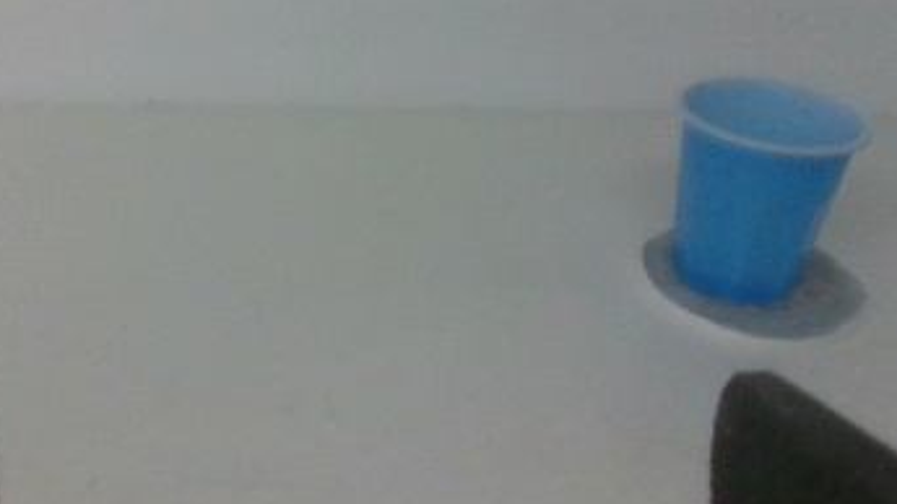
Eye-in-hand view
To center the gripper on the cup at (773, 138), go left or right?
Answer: right
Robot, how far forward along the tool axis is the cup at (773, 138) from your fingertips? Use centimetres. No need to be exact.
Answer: 34
